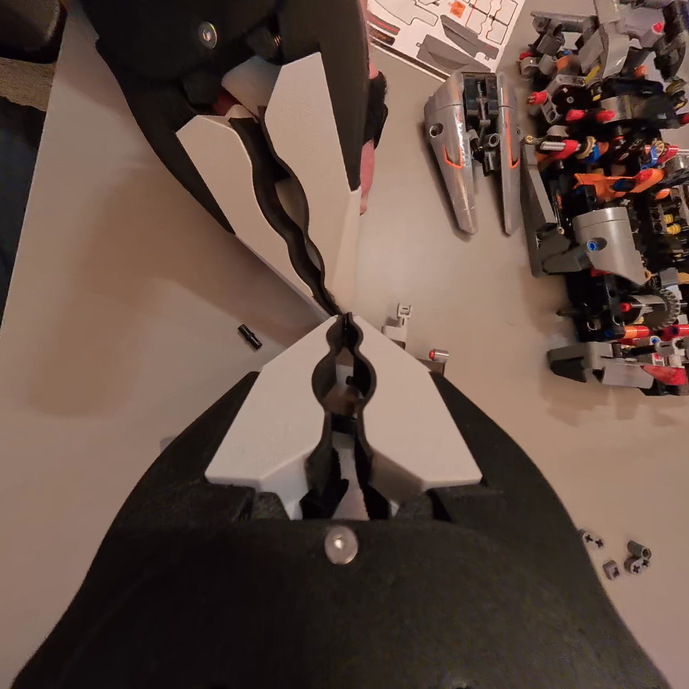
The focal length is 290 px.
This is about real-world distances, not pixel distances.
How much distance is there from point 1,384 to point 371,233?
22.2 cm

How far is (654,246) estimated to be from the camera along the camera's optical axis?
0.180 m

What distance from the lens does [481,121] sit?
0.635ft

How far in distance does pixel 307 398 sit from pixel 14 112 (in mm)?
371

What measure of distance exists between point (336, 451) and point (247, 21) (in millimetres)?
180

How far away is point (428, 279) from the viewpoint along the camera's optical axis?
7.60 inches

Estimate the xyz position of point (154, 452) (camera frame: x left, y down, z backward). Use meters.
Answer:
(0.102, 0.058, -0.155)

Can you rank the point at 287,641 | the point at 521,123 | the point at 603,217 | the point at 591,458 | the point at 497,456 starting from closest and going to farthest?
the point at 287,641 < the point at 497,456 < the point at 603,217 < the point at 591,458 < the point at 521,123

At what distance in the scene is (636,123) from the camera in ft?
0.609

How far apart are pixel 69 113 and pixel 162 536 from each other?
0.253m

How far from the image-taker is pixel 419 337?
0.610ft

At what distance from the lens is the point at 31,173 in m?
0.225

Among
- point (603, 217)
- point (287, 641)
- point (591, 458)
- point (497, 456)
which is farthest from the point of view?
point (591, 458)

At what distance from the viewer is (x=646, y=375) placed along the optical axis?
6.61 inches

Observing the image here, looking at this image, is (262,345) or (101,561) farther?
(262,345)

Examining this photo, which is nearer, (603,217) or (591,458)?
(603,217)

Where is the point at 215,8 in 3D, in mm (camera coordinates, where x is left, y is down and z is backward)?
(39, -101, -86)

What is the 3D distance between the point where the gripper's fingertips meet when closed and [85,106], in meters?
0.209

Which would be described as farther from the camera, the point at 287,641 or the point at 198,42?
the point at 198,42

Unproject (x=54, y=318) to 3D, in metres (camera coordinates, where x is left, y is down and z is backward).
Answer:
(0.159, -0.014, -0.158)

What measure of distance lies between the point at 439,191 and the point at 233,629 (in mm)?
236

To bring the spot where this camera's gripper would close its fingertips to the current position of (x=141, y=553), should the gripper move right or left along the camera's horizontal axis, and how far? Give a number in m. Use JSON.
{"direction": "left", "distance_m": 0.037}

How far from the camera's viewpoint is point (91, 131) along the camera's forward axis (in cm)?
17.6

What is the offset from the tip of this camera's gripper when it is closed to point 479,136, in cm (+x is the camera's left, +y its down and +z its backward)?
(-9.3, -12.9, -4.8)

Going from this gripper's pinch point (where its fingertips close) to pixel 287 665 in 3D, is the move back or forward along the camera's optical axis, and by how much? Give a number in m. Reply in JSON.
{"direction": "back", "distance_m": 0.115}

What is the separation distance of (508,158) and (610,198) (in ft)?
0.244

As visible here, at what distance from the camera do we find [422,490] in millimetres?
63
